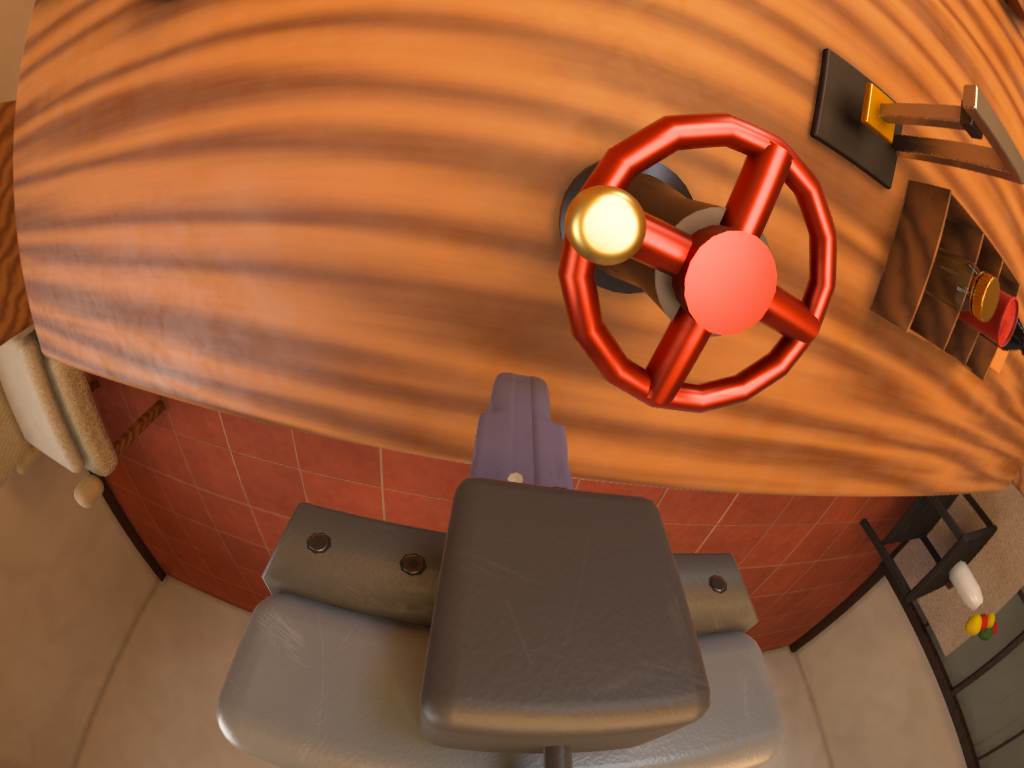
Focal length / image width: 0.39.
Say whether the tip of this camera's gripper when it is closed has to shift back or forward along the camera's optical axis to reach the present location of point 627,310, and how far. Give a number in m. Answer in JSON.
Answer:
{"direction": "forward", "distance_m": 0.106}

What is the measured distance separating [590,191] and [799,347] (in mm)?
110

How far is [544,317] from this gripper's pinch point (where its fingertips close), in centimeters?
12.5

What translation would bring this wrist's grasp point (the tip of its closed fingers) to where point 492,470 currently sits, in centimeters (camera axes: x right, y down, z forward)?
(-0.7, 1.4, -5.7)

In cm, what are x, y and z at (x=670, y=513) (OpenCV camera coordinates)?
(65.4, 53.5, 148.5)

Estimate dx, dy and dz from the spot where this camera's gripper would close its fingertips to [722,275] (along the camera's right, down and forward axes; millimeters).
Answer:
(65, -43, -48)

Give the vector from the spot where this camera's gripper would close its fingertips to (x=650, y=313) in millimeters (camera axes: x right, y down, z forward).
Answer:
(96, -58, 107)

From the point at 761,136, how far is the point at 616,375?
0.322ft

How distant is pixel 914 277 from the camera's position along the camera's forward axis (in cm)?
19.4

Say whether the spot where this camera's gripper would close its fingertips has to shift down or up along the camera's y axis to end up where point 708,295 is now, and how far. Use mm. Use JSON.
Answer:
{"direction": "up", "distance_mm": 36}

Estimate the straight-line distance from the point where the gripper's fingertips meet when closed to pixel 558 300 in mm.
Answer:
126

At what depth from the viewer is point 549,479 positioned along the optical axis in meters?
0.102

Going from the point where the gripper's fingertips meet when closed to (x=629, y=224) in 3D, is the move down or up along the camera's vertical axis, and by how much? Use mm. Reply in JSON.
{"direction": "up", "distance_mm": 46}

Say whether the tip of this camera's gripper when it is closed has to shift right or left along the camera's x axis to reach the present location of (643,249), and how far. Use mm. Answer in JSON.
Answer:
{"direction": "right", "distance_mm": 39}

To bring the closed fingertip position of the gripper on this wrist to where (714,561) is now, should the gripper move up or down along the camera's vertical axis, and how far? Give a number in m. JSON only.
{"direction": "down", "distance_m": 0.031}

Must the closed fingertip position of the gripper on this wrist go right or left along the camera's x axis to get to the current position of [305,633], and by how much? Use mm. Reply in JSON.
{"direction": "left", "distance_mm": 33}

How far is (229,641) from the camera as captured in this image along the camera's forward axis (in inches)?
79.74

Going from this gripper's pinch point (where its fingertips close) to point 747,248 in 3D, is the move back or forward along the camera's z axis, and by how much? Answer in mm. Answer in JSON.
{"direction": "back", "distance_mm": 53}

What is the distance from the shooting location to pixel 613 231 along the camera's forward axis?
86mm

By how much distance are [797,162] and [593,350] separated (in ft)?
0.330
